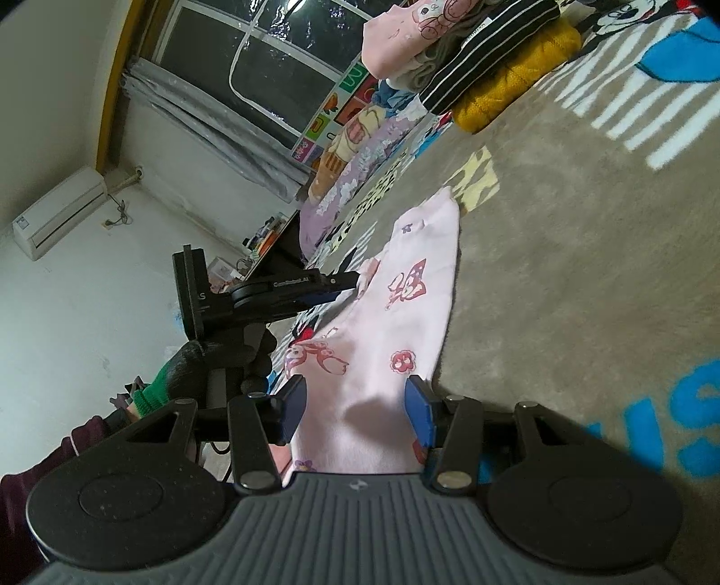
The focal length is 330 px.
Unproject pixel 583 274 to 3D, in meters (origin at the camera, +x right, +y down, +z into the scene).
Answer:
(0.082, -0.010, 0.101)

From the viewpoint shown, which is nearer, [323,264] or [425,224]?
[425,224]

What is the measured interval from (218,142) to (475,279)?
192.9cm

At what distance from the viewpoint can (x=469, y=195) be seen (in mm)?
247

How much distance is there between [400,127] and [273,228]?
3.779ft

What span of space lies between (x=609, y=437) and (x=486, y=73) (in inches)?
13.46

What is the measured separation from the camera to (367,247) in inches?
17.95

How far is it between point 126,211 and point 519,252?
266.8 centimetres

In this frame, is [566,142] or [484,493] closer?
[484,493]

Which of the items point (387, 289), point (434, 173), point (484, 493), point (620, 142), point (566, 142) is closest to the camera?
point (484, 493)

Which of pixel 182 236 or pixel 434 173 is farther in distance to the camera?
pixel 182 236

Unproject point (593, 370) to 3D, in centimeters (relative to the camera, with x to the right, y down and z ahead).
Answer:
(6.9, 1.9, 7.8)

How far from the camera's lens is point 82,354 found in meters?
1.434

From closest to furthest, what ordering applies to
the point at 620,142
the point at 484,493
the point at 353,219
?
the point at 484,493 → the point at 620,142 → the point at 353,219

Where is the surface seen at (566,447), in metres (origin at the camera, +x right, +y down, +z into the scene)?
(0.047, 0.032, 0.058)

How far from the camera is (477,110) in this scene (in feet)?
0.973

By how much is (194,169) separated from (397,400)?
2.382 meters

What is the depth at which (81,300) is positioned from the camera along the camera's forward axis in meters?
1.556

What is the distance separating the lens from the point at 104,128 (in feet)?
5.537

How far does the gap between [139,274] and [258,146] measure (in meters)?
1.137

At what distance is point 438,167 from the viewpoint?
383mm

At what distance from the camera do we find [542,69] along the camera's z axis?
9.14 inches

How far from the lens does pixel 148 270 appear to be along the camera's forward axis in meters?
1.929
